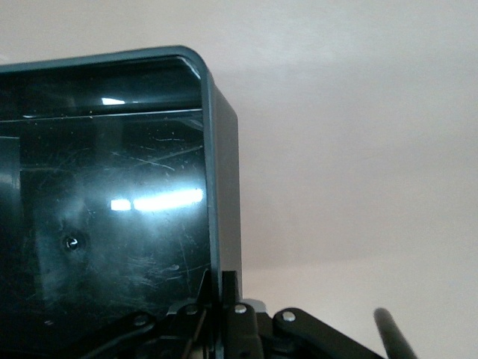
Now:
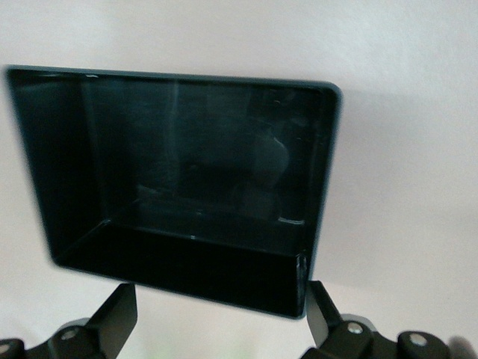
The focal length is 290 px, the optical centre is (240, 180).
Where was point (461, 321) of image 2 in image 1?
out of view
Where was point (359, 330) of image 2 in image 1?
on the gripper
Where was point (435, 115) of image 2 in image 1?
[465, 90]
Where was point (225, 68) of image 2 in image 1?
[282, 97]
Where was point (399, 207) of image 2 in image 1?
[452, 174]
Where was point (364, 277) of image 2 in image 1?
[436, 245]
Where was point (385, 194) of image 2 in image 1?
[439, 167]
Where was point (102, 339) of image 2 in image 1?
on the gripper
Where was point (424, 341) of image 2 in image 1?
on the gripper
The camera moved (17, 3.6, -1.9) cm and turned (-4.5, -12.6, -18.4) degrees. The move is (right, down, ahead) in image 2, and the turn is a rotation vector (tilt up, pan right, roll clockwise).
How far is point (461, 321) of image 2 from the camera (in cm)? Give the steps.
Same point in image 1: out of view, so can't triangulate
Depth by eye ≈ 37.3 cm
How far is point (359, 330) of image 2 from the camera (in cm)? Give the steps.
Same point in image 1: it moves with the camera, so can't triangulate
Depth by eye ≈ 10.1 cm
